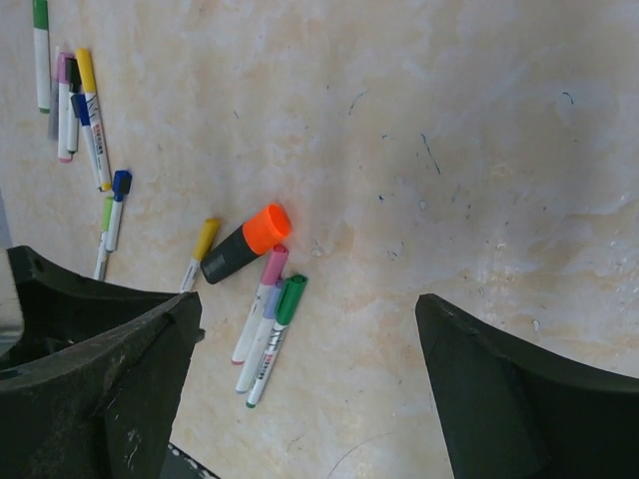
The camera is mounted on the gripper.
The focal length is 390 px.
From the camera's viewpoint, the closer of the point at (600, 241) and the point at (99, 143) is the point at (600, 241).
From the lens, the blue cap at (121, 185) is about 38.9 centimetres away.
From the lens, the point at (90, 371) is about 7.5 centimetres away.
